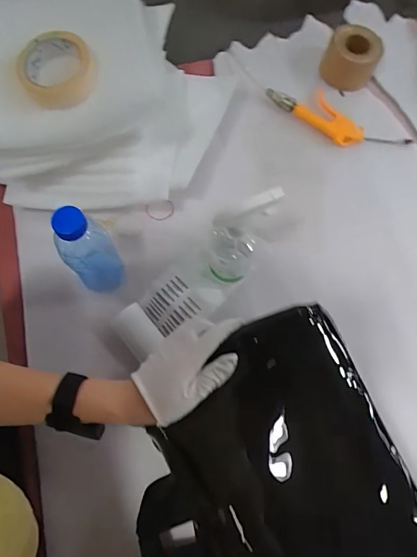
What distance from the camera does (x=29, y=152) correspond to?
583mm

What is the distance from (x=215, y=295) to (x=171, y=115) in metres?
0.311

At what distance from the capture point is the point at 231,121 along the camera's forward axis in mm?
731

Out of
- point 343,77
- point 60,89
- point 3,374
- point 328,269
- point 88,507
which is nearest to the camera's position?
point 3,374

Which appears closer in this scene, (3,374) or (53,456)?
(3,374)

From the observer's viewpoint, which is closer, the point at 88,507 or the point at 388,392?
the point at 88,507

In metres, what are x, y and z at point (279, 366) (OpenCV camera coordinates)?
(0.100, 0.125, 0.565)

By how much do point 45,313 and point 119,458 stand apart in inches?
10.44

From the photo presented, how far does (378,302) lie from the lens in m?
0.703

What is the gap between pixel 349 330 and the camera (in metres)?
0.723

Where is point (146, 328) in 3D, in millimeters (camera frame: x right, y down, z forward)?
(-102, 81, 653)

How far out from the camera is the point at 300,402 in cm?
57.6

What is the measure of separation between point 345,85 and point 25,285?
2.548 ft

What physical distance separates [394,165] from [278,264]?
0.299 m

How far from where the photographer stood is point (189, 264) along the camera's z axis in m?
0.668

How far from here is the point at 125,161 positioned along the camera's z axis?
0.636 m

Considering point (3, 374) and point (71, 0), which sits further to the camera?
point (71, 0)

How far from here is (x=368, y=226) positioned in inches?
28.09

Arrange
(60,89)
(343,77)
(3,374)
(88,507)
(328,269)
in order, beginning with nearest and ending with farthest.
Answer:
(3,374) < (60,89) < (88,507) < (328,269) < (343,77)

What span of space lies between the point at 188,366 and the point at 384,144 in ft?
2.049

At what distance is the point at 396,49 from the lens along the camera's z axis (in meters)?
0.826

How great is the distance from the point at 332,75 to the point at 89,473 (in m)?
0.899

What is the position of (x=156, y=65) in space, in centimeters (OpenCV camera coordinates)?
(-9.7, -39.9, 74.9)
